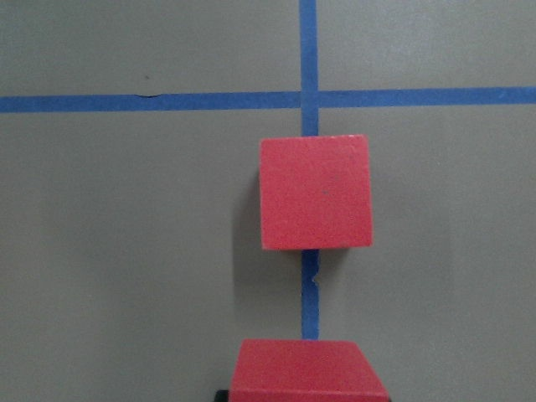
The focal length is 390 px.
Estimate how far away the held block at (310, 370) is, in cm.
14.3
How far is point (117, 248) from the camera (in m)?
0.228
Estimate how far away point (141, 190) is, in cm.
22.9
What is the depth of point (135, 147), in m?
0.231
